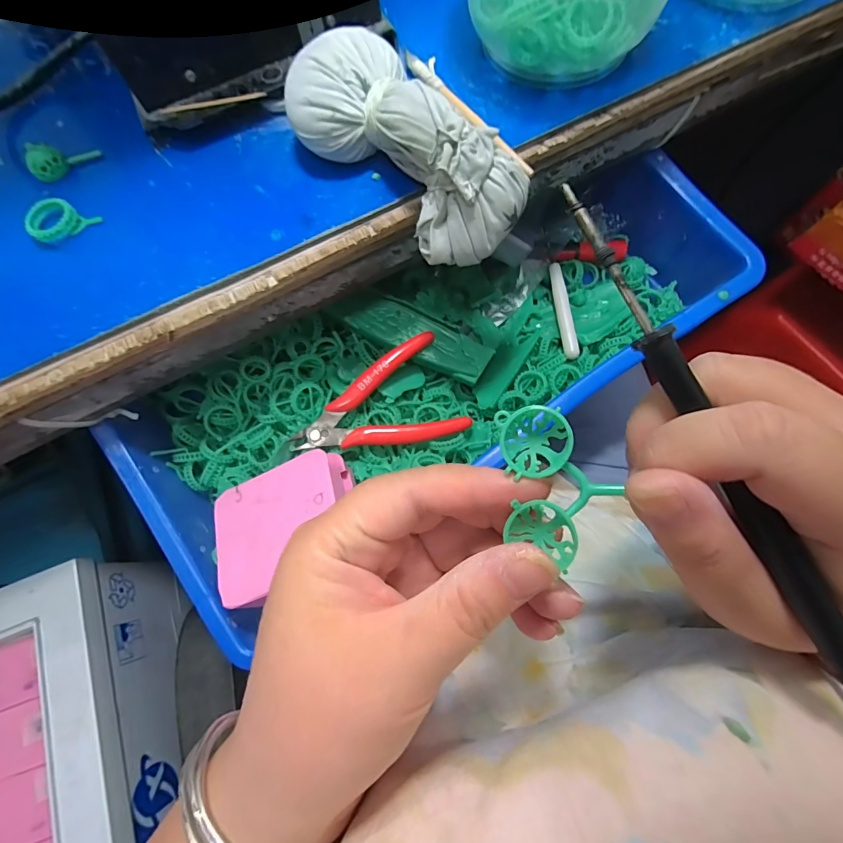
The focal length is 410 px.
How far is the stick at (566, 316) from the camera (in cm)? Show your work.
Edge pixels: (552, 262), (573, 360)
Actual size parallel to the image plane: about 7.9 cm
Size in pixels = sqrt((573 - 552)^2 + (360 - 262)^2) = 100 px
Depth = focal length * actual size / size in pixels = 410 * 7.9 / 100 = 32.4 cm
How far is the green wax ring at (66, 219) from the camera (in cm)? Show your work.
Edge pixels: (35, 241), (100, 217)
Actual size parallel to the image plane: about 3.8 cm
Size in pixels = sqrt((100 - 35)^2 + (241 - 217)^2) = 69 px
Depth = focal length * actual size / size in pixels = 410 * 3.8 / 69 = 22.6 cm
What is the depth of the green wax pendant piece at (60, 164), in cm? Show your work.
Edge pixels: (24, 147), (102, 156)
Actual size parallel to the image plane: about 4.6 cm
Size in pixels = sqrt((102 - 24)^2 + (156 - 147)^2) = 79 px
Depth = focal length * actual size / size in pixels = 410 * 4.6 / 79 = 23.9 cm
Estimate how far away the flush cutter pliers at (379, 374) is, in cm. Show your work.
Edge pixels: (291, 449), (433, 333)
Actual size parallel to the image plane: about 13.0 cm
Size in pixels = sqrt((433 - 291)^2 + (449 - 333)^2) = 183 px
Depth = focal length * actual size / size in pixels = 410 * 13.0 / 183 = 29.1 cm
